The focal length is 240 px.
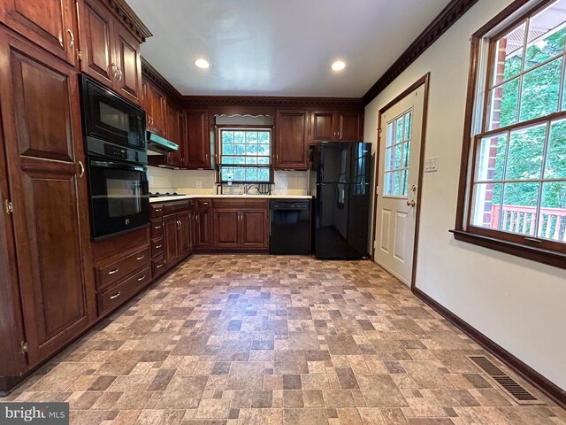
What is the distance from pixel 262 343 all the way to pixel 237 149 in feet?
10.5

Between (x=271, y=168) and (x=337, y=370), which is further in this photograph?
(x=271, y=168)

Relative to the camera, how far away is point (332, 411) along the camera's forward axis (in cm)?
109

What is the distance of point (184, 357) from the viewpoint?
1.43m

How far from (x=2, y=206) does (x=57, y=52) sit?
91 centimetres

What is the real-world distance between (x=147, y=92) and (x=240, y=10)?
1653mm

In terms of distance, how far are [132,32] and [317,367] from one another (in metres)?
2.89

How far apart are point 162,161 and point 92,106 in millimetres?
1730

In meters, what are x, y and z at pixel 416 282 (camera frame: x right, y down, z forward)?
(1.31, 0.68, 2.31)

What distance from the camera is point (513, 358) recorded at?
1362mm

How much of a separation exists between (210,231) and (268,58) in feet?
7.90

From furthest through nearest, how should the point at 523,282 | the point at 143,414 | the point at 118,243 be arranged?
1. the point at 118,243
2. the point at 523,282
3. the point at 143,414

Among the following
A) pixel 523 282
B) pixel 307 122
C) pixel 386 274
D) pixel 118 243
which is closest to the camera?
pixel 523 282

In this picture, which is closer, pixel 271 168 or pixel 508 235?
pixel 508 235

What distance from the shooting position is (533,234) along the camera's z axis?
1.32 metres

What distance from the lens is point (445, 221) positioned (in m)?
1.95

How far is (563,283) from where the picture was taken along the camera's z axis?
44.8 inches

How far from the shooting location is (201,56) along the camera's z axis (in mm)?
2533

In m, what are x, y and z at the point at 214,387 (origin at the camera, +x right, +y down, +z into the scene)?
(-0.35, 0.90, 1.22)

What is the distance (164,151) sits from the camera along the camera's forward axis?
310 cm

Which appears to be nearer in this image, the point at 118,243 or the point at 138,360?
the point at 138,360

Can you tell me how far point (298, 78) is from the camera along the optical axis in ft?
9.93

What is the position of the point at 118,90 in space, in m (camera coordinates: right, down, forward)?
(-1.29, -0.96, 1.86)
